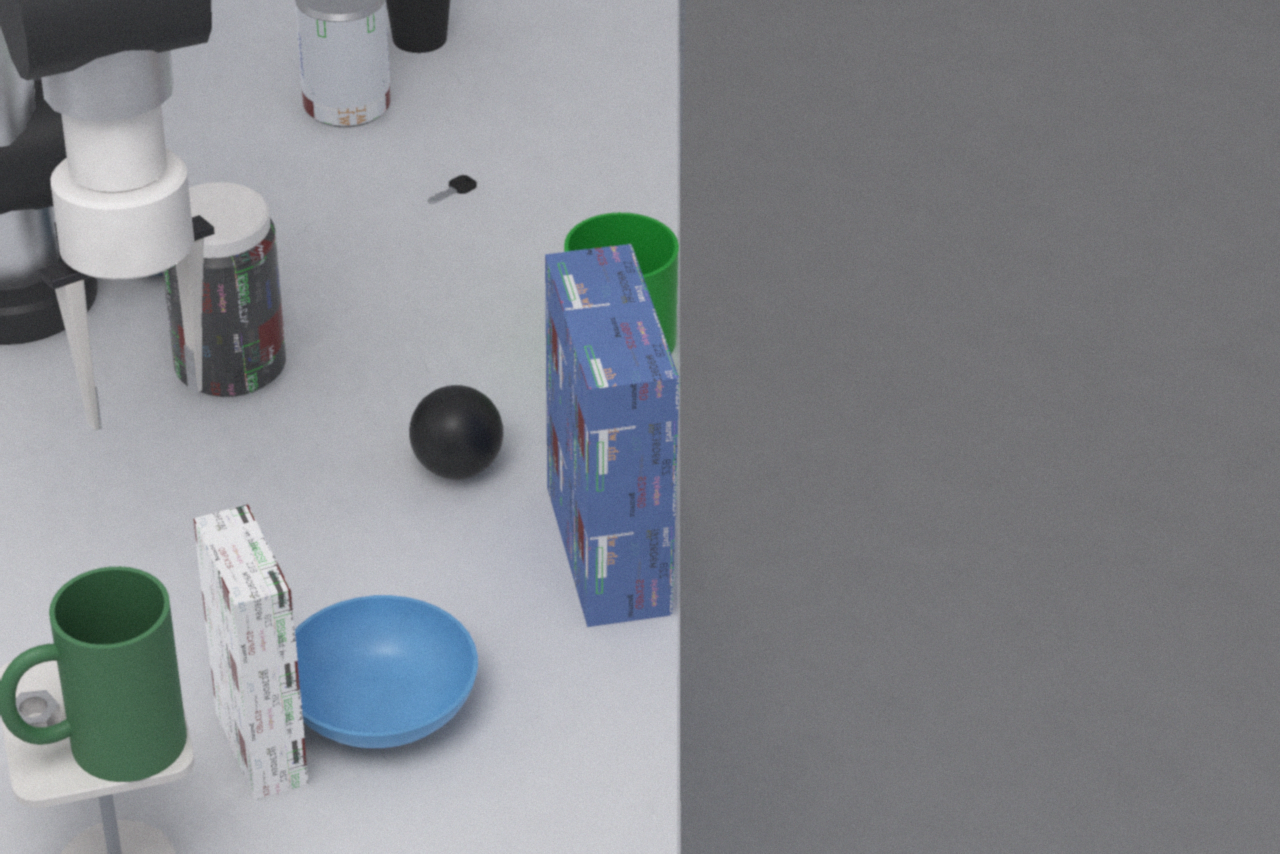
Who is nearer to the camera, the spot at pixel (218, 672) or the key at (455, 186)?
the spot at pixel (218, 672)
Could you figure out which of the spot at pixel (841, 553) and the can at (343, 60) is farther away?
the spot at pixel (841, 553)
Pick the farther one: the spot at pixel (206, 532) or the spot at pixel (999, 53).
the spot at pixel (999, 53)
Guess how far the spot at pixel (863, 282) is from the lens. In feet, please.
about 11.5ft
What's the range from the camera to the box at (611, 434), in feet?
about 5.8ft
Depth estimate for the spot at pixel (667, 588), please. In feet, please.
about 6.2ft
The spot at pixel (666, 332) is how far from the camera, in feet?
about 6.9ft
